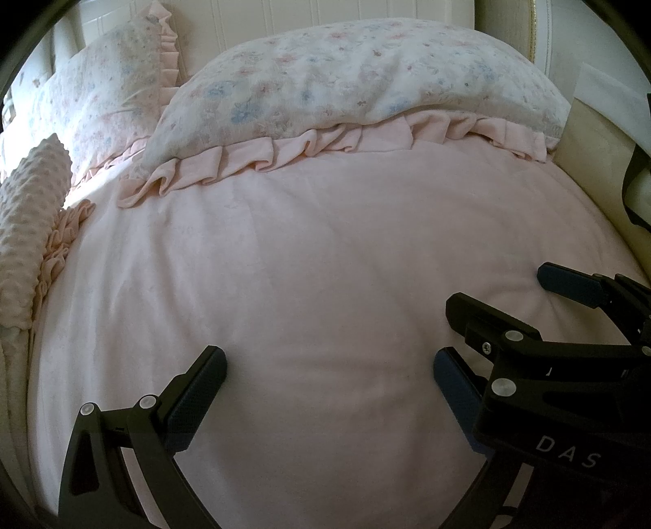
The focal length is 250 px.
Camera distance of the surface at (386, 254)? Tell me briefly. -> Measured from the camera, the surface at (386, 254) is 13.0 cm away.
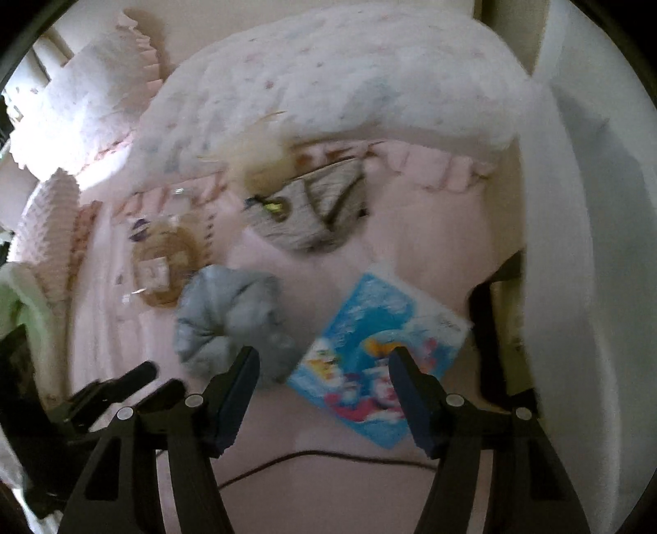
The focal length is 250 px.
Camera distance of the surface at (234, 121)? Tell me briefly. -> Measured from the camera, the surface at (234, 121) is 23.1 cm away.
